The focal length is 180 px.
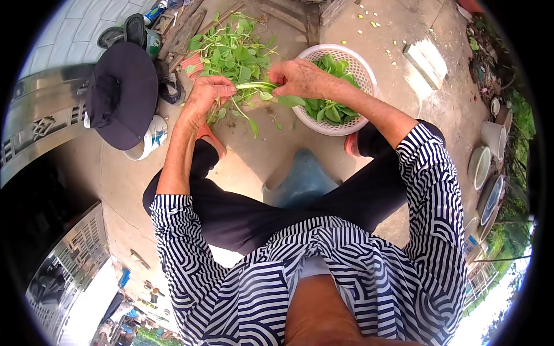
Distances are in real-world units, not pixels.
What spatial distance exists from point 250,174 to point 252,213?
1.166ft

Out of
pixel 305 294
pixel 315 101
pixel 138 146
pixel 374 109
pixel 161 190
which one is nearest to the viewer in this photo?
pixel 305 294

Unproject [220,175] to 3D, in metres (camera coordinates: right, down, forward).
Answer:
(-0.221, -0.011, 0.761)

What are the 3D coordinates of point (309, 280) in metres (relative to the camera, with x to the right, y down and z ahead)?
(0.051, 0.131, 0.197)

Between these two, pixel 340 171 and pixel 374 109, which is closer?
pixel 374 109

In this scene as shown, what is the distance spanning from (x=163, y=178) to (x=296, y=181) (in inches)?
15.19

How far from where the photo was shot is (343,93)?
0.729 ft

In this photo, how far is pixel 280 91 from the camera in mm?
284

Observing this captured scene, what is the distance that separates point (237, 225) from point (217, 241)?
0.062 m

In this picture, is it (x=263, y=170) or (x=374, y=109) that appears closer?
(x=374, y=109)

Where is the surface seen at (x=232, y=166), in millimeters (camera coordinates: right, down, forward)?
(-158, -52, 735)

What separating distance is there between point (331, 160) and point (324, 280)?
561 millimetres

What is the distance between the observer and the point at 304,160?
600mm

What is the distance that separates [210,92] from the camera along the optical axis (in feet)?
0.812

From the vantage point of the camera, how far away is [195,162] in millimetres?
490

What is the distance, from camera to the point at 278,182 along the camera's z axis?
29.29 inches

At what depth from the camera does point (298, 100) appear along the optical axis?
0.354 metres

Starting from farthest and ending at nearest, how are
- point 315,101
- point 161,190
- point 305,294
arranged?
point 315,101 → point 161,190 → point 305,294

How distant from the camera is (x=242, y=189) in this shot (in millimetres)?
773

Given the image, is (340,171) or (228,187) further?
(228,187)

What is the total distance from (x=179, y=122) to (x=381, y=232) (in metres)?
1.201

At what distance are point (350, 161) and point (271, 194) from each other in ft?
1.177

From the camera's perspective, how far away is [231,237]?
39.0cm
